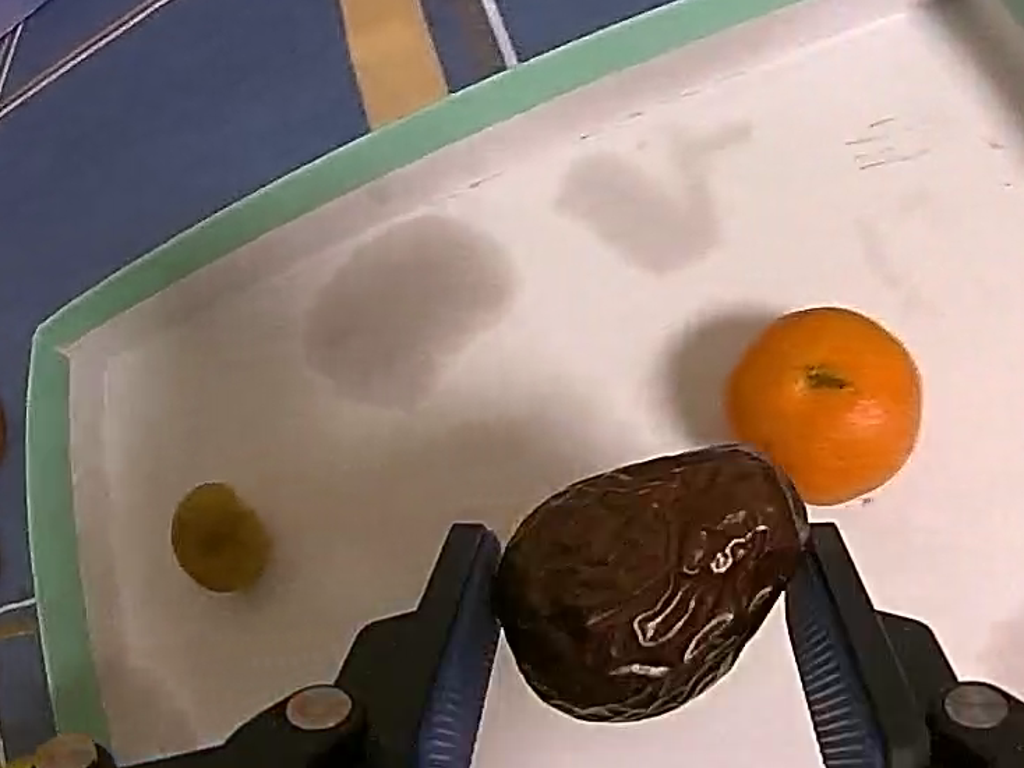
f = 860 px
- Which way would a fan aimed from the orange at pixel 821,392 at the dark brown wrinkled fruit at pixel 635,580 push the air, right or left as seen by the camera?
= left
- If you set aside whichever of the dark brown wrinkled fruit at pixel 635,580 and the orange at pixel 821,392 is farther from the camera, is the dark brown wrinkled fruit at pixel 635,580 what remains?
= yes
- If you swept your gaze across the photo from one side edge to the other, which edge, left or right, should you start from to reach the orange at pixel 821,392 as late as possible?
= left
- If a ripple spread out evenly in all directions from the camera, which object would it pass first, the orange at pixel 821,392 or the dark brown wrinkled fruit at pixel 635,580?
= the dark brown wrinkled fruit
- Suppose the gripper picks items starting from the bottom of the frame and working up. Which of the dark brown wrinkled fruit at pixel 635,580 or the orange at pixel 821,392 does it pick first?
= the dark brown wrinkled fruit
